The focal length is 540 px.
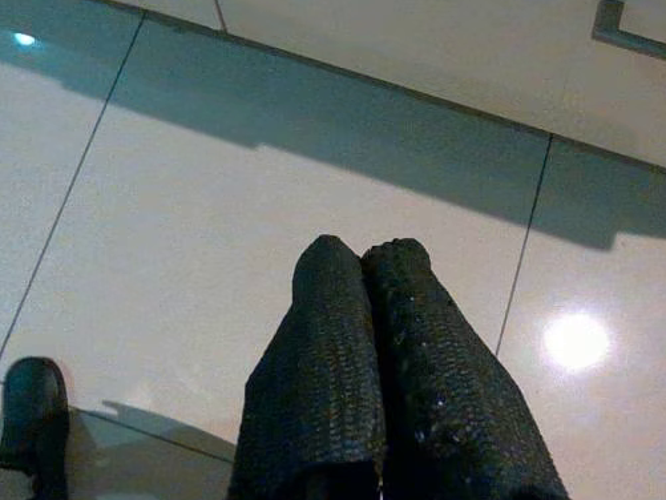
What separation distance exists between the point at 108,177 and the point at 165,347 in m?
0.225

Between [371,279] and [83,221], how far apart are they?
65.8cm

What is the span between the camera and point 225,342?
63.8 cm

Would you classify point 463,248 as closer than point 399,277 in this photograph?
No

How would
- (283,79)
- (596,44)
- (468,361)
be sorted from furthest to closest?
1. (283,79)
2. (596,44)
3. (468,361)

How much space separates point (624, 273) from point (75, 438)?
681mm

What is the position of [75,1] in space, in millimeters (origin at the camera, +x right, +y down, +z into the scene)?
(-347, -333, 693)

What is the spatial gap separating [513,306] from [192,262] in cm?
39.4

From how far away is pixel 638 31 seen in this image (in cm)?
39.6

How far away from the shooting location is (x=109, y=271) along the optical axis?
2.128 ft

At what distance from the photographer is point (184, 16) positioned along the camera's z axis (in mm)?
614

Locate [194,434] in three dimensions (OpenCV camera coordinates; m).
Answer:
(-0.160, 0.212, 0.623)

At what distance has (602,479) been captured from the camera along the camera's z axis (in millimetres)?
621

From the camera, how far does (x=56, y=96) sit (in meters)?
0.678

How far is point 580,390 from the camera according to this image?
0.635 m

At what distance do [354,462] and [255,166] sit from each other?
2.077 feet

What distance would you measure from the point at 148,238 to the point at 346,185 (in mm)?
253

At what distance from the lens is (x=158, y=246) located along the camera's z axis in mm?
654

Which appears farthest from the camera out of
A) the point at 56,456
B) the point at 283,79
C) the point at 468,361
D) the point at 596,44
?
the point at 283,79

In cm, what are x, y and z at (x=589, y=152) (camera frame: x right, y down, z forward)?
(32.4, -12.4, 67.0)

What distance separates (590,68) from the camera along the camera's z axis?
462 mm

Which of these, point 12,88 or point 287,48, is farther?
point 12,88
